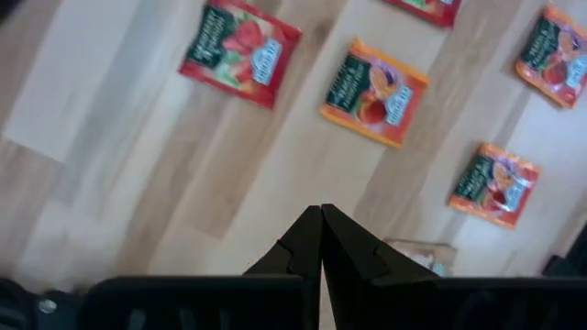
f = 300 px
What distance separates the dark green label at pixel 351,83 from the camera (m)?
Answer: 0.240 metres
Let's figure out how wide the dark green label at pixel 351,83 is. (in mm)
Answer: 26 millimetres
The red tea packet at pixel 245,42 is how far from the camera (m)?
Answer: 0.221 metres
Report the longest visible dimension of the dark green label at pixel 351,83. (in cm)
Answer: 4.3 centimetres
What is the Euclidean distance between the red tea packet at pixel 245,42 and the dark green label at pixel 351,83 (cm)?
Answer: 8.9 centimetres
